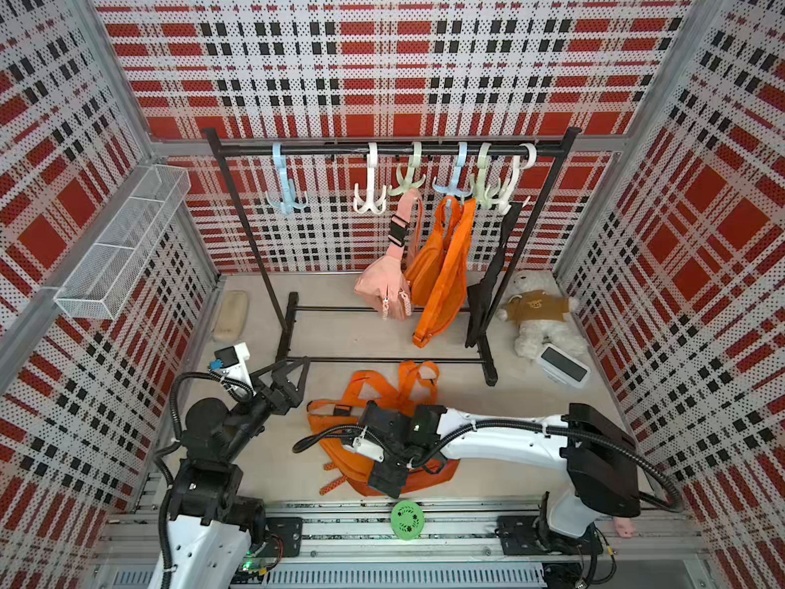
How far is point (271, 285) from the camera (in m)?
0.923
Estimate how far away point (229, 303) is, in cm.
110.1
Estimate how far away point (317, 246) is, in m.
1.217
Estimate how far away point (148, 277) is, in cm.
93.5
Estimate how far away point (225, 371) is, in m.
0.599
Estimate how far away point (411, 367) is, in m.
0.992
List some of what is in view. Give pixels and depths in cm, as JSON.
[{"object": "beige glasses case", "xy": [232, 313], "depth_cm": 108.9}]
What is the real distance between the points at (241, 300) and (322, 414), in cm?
45.1
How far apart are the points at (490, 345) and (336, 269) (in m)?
0.579
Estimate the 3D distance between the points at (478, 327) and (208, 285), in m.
0.919
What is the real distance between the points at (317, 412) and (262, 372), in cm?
27.8
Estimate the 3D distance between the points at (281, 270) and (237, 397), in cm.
74.9
